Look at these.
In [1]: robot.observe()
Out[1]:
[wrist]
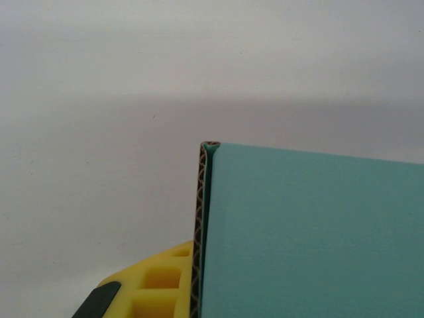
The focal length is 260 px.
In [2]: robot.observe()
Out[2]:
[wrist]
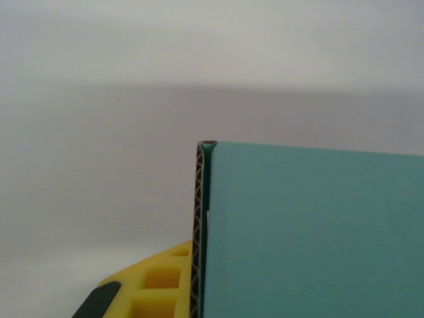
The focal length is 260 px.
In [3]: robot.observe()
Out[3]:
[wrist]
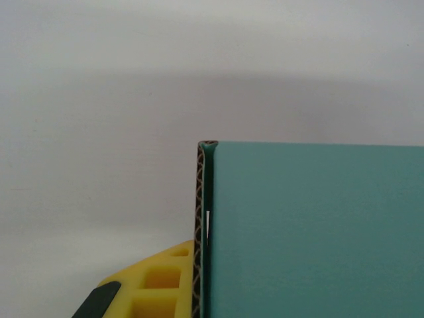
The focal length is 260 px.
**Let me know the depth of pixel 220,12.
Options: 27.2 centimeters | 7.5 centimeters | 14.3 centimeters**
27.2 centimeters

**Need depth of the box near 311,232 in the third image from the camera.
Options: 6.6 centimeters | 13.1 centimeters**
6.6 centimeters

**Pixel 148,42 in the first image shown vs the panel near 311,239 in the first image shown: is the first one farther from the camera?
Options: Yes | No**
Yes

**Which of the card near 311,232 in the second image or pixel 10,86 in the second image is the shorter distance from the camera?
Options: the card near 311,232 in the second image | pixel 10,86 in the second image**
the card near 311,232 in the second image

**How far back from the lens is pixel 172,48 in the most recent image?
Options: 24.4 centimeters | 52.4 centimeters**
24.4 centimeters

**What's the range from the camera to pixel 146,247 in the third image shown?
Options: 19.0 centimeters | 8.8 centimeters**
19.0 centimeters

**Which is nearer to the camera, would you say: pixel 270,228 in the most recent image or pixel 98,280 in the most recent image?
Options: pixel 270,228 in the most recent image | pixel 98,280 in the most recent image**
pixel 270,228 in the most recent image

